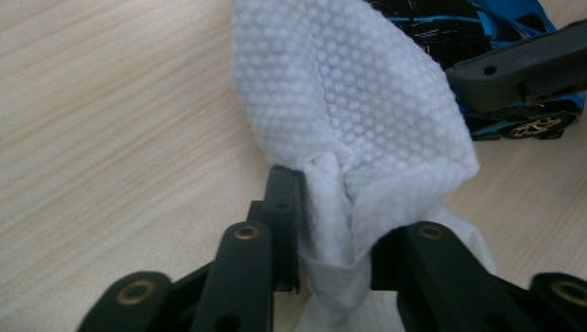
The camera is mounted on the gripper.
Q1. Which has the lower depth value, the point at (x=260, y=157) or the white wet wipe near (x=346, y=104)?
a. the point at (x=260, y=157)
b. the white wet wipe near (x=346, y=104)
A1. b

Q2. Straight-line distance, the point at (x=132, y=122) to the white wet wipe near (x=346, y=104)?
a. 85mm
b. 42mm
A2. a

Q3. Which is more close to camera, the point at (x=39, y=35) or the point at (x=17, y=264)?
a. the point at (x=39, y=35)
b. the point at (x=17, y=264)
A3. b

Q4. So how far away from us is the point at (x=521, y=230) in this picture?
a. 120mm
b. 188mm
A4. a

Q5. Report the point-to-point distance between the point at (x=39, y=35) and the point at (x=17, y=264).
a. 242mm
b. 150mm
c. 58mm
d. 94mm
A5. d

